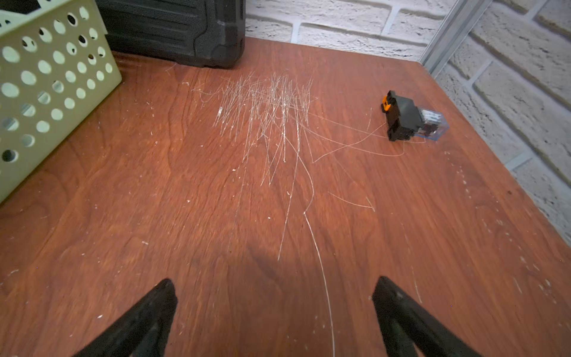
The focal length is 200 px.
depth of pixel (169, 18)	24 cm.
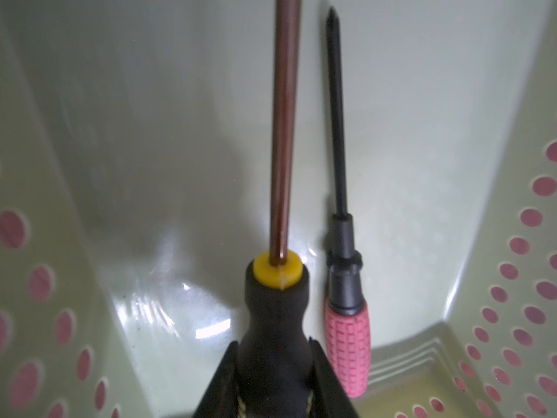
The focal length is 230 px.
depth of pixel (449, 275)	15 cm.
